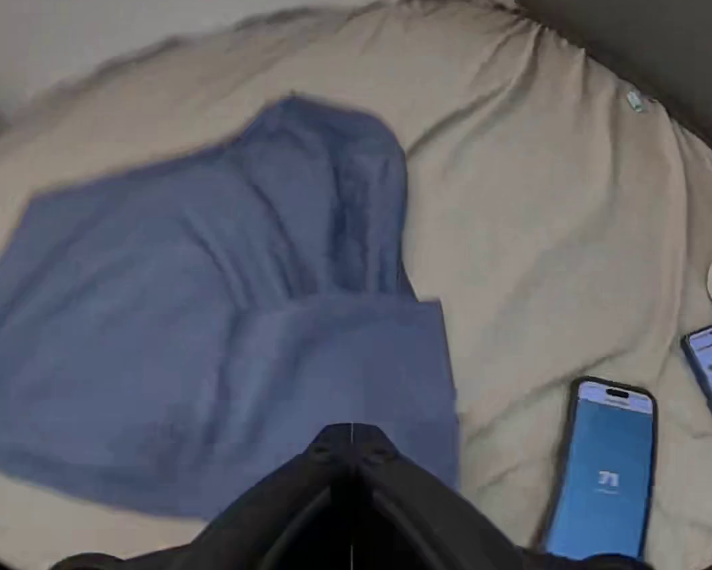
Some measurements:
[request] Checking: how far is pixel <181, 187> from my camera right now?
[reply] The distance between the camera and pixel <181, 187> comes out to 44.2 centimeters.
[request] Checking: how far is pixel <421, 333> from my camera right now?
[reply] The distance between the camera and pixel <421, 333> comes out to 30.1 centimeters.
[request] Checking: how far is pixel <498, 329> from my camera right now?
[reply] The distance between the camera and pixel <498, 329> comes out to 30.3 centimeters.
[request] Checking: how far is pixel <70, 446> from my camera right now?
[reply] The distance between the camera and pixel <70, 446> comes out to 25.5 centimeters.
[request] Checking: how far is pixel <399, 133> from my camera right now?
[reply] The distance between the camera and pixel <399, 133> comes out to 48.2 centimeters.
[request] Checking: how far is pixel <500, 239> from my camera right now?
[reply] The distance between the camera and pixel <500, 239> comes out to 35.6 centimeters.
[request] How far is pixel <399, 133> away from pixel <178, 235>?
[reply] The actual distance between pixel <399, 133> and pixel <178, 235> is close to 30.8 centimeters.
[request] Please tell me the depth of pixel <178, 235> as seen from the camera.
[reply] The camera sees pixel <178, 235> at a depth of 39.2 centimeters.
